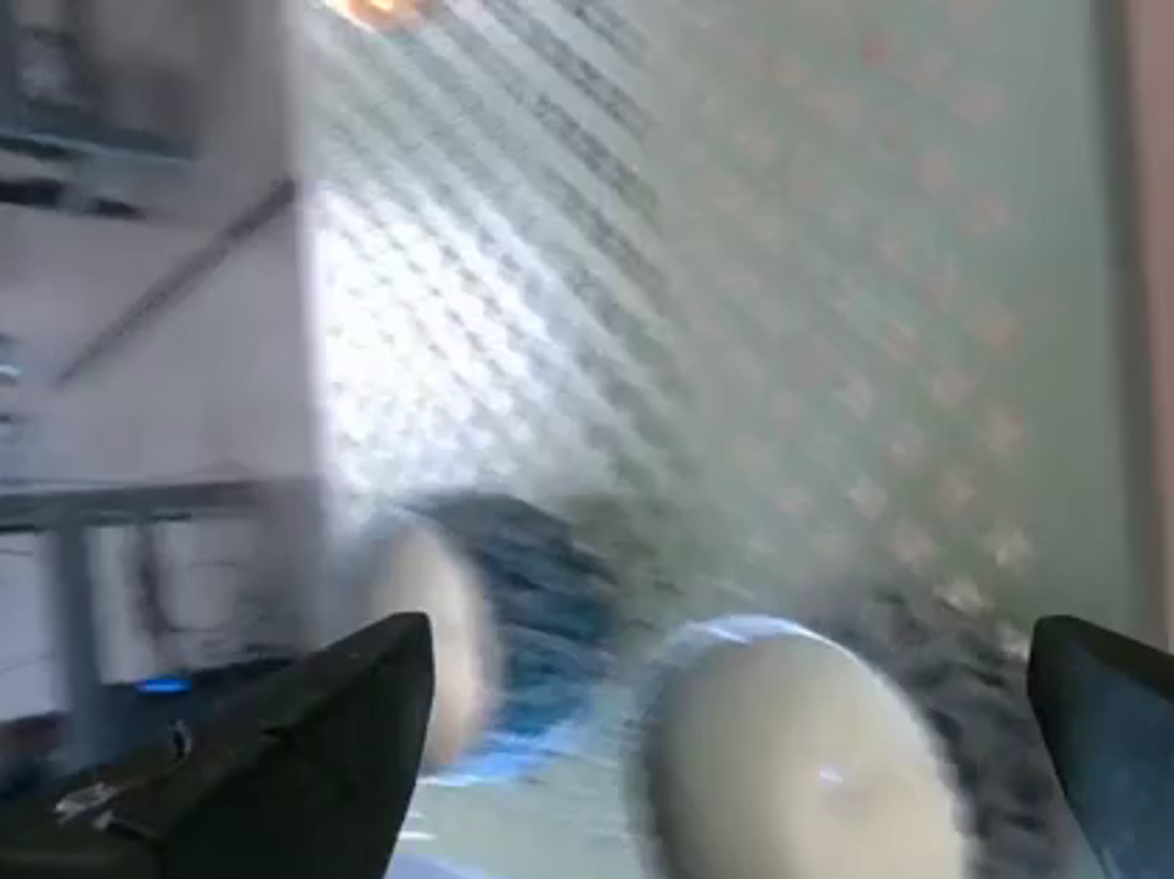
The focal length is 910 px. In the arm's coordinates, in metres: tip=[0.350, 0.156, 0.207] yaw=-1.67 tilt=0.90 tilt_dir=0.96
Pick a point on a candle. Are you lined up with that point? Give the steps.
Candle: pixel (804, 818)
Going straight down, the gripper lands at: (819, 664)
Offset right in the image ≈ -0.004 m
Offset up in the image ≈ -0.020 m
Image right, in the arm's axes = (cos(yaw), sin(yaw)) = (cos(-1.67), sin(-1.67)) = (-0.099, -0.995)
Image up, in the arm's axes = (-sin(yaw), cos(yaw)) = (0.995, -0.099)
Move = offset right × image right + offset up × image up = -0.004 × (-0.099, -0.995) + (-0.020) × (0.995, -0.099) = (-0.020, 0.006) m
Target = tip + move = (0.350, 0.156) + (-0.020, 0.006) = (0.330, 0.162) m
Length of the move = √((-0.020)² + 0.006²) = 0.021 m
Lined up (within 0.02 m)? 0.021 ≥ 0.02, so no
